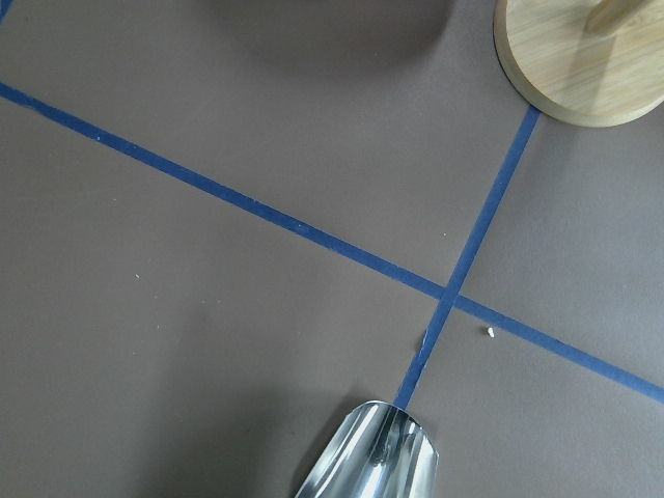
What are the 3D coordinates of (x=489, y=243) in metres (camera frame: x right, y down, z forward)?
(0.116, -0.003, 0.358)

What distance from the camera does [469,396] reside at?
1.152ft

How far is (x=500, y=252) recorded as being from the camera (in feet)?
1.173

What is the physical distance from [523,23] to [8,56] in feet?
1.271

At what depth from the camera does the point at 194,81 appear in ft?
1.187

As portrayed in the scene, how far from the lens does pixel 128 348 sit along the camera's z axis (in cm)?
35.0

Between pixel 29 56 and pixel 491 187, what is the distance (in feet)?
1.188

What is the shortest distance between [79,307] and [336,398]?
7.86 inches

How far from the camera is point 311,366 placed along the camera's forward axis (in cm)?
35.1

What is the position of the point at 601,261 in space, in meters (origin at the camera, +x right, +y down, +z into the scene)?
(0.200, 0.011, 0.358)

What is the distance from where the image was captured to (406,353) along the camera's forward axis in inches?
13.87

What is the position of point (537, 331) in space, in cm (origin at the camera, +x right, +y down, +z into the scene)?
(15.1, 6.2, 35.5)

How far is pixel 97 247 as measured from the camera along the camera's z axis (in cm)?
35.3

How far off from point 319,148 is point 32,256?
0.740 ft

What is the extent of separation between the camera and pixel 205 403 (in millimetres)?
348

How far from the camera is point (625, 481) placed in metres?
0.349

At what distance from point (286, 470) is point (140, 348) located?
0.138 m

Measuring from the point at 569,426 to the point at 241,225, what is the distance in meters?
0.283
